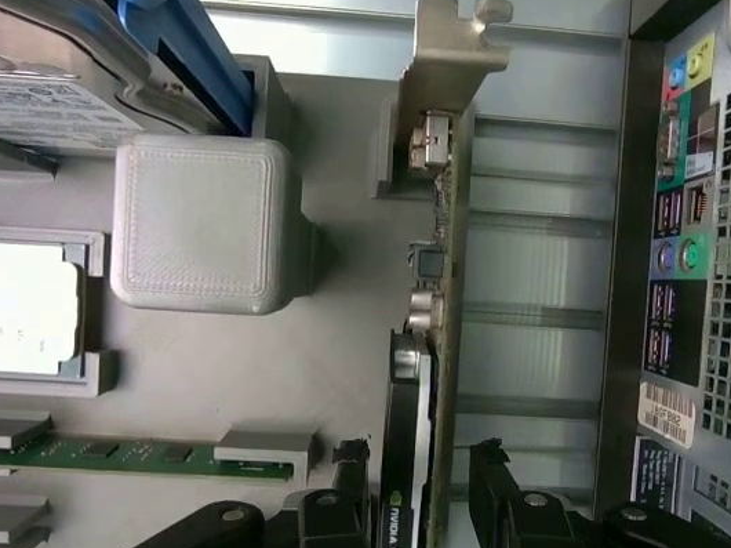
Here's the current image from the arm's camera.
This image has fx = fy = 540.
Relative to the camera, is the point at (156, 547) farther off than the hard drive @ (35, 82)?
no
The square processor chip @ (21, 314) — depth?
Estimated at 215 millimeters.
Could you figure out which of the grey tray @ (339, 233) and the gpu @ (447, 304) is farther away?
The grey tray is deeper.
